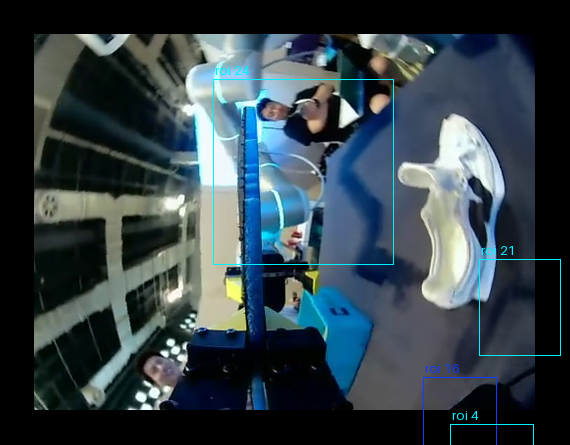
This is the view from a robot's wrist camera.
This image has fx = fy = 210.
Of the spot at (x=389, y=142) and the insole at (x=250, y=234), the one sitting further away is the spot at (x=389, y=142).
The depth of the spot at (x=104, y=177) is two hundred seventy centimetres.
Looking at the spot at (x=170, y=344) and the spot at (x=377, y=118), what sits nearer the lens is the spot at (x=377, y=118).
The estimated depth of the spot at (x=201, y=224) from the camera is two hundred forty-seven centimetres.
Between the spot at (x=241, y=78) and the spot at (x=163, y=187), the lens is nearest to the spot at (x=241, y=78).
